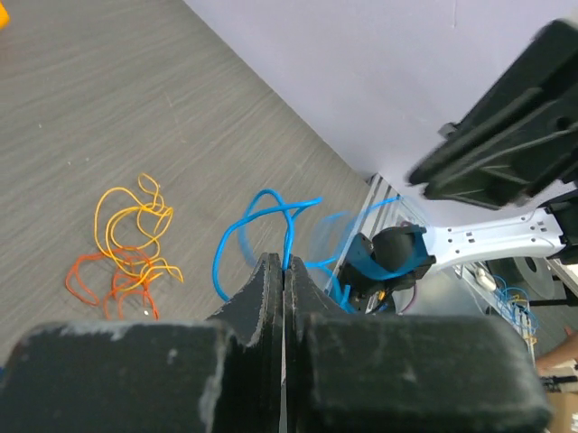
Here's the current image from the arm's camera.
How much distance separates the camera from point (520,299)? Tell me briefly.
From the lens, point (520,299) is about 0.896 metres away.
How much distance separates the camera from point (74,41)? Tell me briefly.
From the lens, point (74,41) is about 0.507 metres away.
How much distance separates the camera from point (132,319)? Tell me briefly.
From the lens, point (132,319) is about 0.385 metres away.
How much distance separates the camera from point (412,365)? Tell me briefly.
From the lens, point (412,365) is about 0.032 metres away.
How much distance separates the camera from point (286,196)? Tell me briefly.
From the lens, point (286,196) is about 0.618 metres away.
How much distance separates the camera from point (231,161)? Tell me briefly.
From the lens, point (231,161) is about 0.579 metres away.
What's the z-distance of point (53,115) from the camera? Tell me briefly.
Along the camera's viewing axis, point (53,115) is 0.438 metres out.
how far is point (412,365) from point (520,299) in real life
Tell me briefly.
A straight line from point (520,299) to point (412,365) would be 1.059 metres long.
